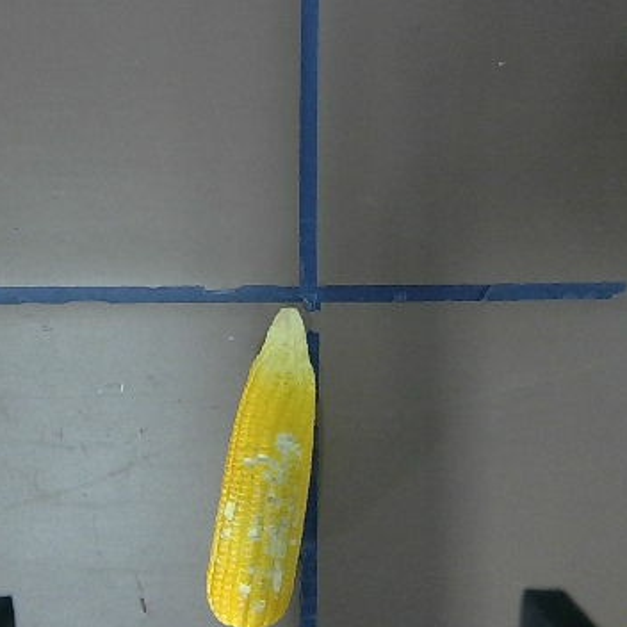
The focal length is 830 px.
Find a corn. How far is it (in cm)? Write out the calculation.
Location: (260, 510)
Edges: (226, 463), (309, 476)
Span in the image = sqrt((309 - 226)^2 + (476 - 463)^2) = 84 px
Physical span: about 4.7 cm
Depth = focal length * physical span / span in the image = 830 * 4.7 / 84 = 46.4 cm
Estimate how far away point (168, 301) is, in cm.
49.5
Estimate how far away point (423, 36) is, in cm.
47.1
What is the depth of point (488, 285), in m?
0.487
